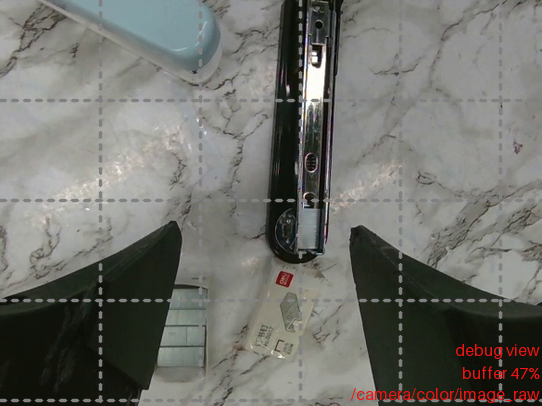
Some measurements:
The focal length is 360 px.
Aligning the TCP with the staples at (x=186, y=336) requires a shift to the left.
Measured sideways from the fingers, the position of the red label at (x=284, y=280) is 0.9 cm to the right.
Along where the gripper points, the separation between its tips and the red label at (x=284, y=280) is 1.1 cm.
